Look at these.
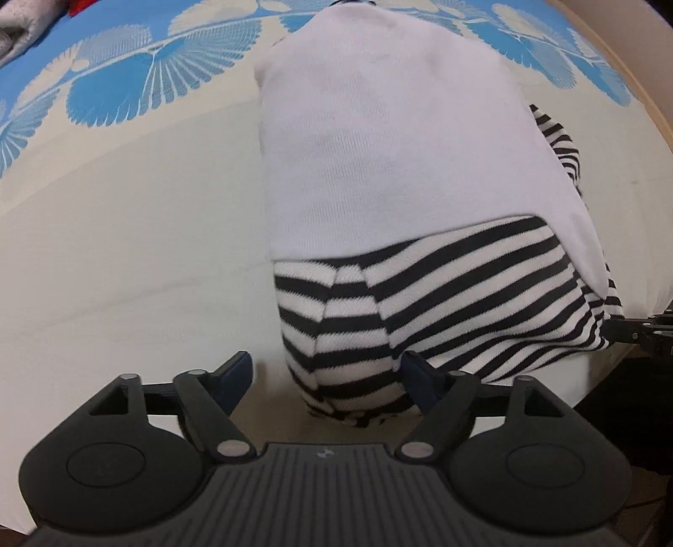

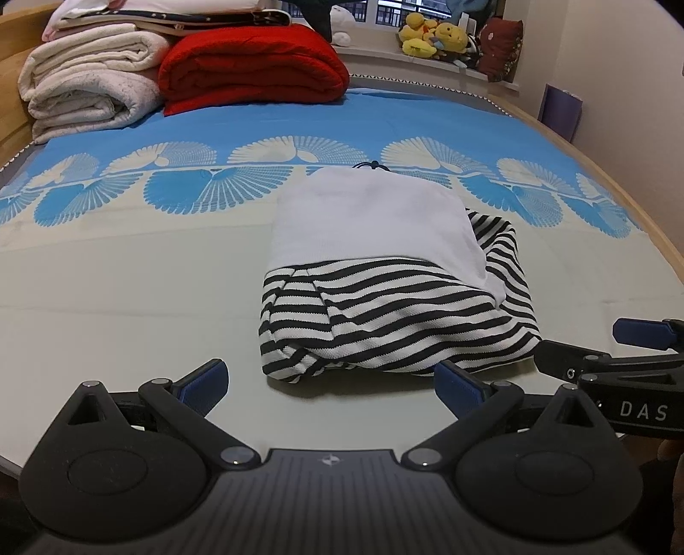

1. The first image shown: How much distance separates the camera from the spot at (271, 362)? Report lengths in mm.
191 mm
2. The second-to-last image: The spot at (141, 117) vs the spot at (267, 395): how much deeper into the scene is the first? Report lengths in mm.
52 mm
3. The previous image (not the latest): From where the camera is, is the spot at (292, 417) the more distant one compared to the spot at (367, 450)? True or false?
true
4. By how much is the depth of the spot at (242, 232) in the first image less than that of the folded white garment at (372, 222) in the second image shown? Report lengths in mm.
106 mm
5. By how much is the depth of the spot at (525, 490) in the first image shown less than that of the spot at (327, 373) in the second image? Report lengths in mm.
237 mm
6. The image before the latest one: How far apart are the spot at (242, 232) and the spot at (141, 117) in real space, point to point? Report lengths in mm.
180 mm
